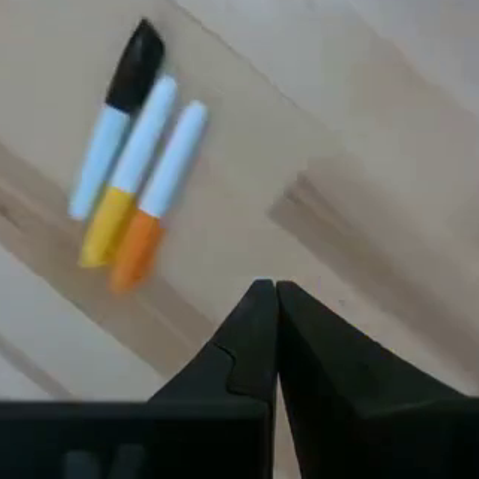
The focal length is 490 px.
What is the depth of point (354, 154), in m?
0.21
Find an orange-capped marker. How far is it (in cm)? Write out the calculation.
Location: (143, 232)
Edges: (122, 291), (194, 102)
Apparent size = √((194 − 122)² + (291 − 102)²) = 202 px
Actual size ≈ 8.8 cm
Depth = focal length × actual size / apparent size = 490 × 8.8 / 202 = 21.3 cm
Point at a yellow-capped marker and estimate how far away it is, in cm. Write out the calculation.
Location: (117, 205)
Edges: (90, 266), (172, 77)
Apparent size = √((172 − 90)² + (266 − 77)²) = 206 px
Actual size ≈ 8.8 cm
Depth = focal length × actual size / apparent size = 490 × 8.8 / 206 = 20.9 cm
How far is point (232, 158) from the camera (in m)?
0.21
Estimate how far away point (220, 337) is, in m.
0.08
